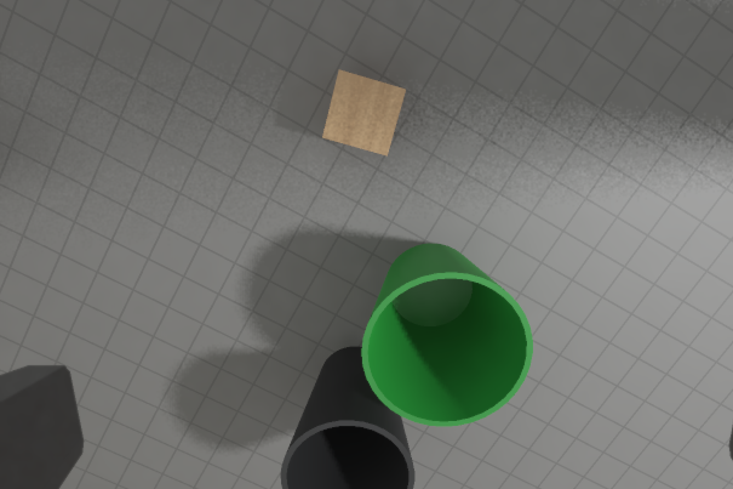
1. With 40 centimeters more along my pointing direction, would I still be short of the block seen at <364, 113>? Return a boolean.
false
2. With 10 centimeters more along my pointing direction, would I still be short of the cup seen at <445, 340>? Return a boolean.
true
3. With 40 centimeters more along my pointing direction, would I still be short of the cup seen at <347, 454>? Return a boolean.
false
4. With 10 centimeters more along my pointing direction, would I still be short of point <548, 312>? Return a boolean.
true
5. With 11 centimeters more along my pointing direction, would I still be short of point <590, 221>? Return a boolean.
true
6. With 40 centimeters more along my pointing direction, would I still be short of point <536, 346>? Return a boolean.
false
